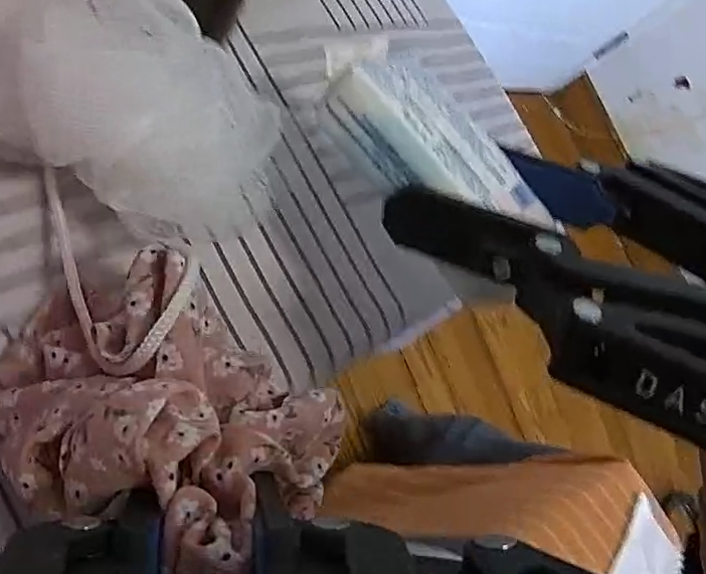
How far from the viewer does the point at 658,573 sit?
66.0cm

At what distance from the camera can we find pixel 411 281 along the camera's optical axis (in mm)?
284

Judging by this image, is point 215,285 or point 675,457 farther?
point 675,457

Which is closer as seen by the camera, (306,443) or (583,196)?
(306,443)

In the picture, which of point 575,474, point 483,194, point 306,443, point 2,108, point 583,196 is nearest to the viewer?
point 306,443

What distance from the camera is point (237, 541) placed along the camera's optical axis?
5.03 inches

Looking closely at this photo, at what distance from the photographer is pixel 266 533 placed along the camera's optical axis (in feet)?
0.360

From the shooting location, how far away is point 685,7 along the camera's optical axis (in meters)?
1.517

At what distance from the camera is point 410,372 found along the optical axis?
1.203 m

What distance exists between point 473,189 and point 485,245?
0.074 feet

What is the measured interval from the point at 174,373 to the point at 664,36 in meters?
1.723

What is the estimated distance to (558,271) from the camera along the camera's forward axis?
0.180m

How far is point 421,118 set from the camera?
0.698 ft

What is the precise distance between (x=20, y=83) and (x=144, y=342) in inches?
3.01

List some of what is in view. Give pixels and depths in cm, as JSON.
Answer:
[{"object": "pink floral scrunchie", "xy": [154, 414], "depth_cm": 14.1}]

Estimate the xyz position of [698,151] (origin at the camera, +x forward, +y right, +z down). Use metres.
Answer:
(1.620, 0.822, -0.316)

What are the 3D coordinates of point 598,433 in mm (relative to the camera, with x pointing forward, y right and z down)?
(1466, 511, 289)

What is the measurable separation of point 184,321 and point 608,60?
5.766 feet
